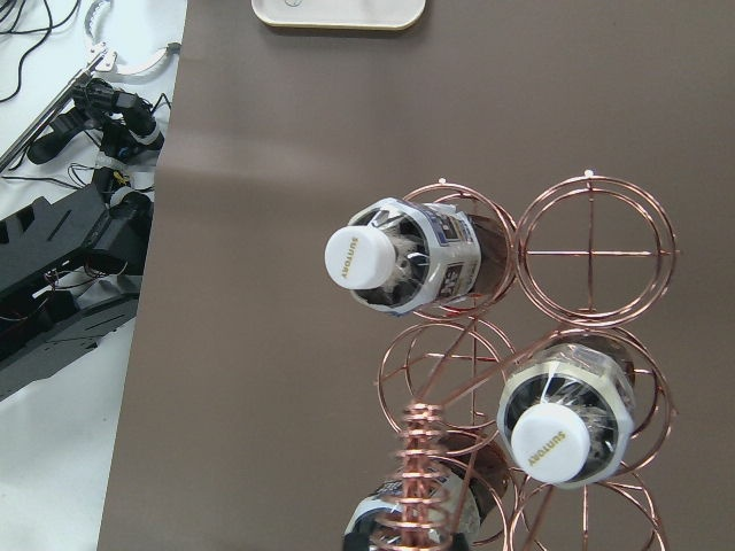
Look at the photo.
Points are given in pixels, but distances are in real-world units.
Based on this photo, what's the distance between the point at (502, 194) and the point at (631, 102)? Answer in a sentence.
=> Measured point to point, the point at (502, 194) and the point at (631, 102) are 17.4 centimeters apart.
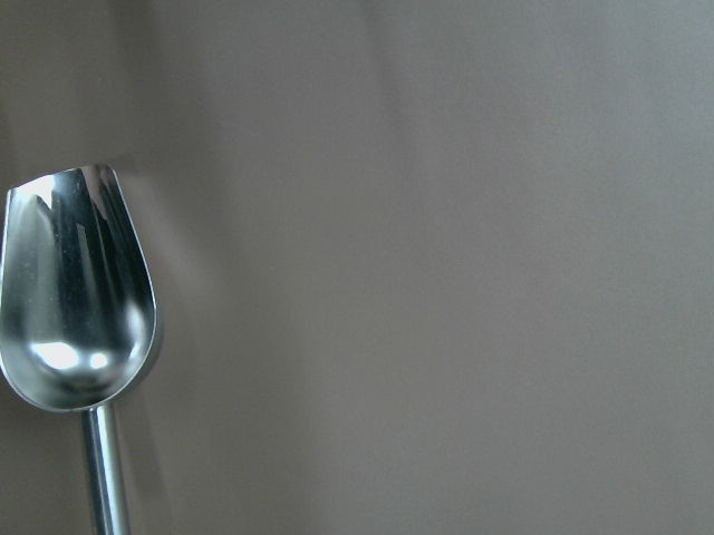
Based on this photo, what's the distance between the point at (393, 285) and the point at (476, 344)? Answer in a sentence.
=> Measured point to point, the point at (393, 285) and the point at (476, 344) are 6.4 centimeters apart.
